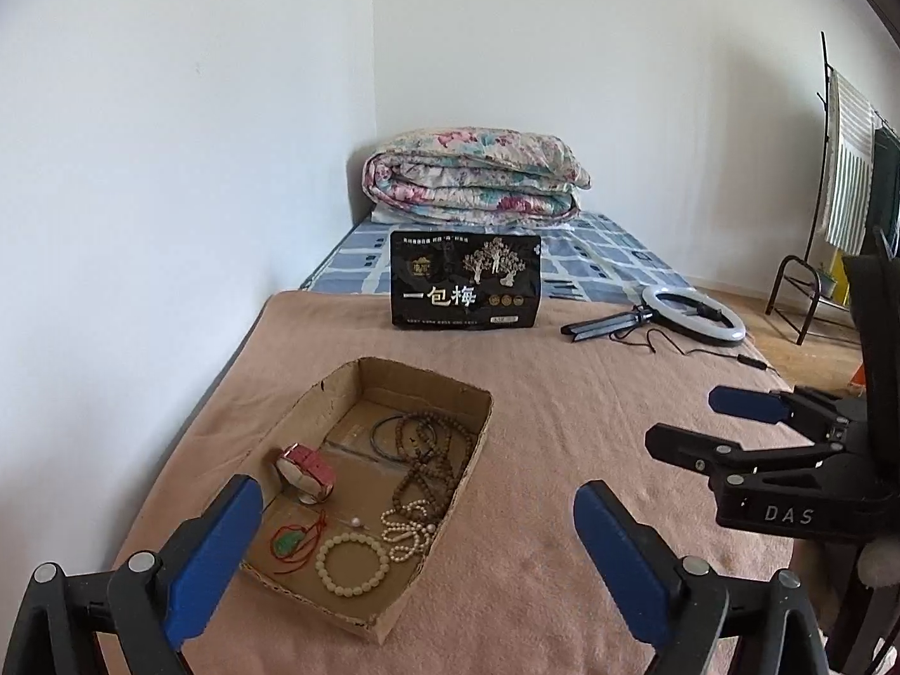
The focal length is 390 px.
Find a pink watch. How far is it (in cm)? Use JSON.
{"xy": [306, 471], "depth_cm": 31.6}
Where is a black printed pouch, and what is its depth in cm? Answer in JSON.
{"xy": [465, 280], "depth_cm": 57.8}
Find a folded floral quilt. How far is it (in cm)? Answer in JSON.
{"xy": [470, 183], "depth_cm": 112.5}
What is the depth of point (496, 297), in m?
0.59
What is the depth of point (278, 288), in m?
0.71
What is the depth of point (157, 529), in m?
0.30
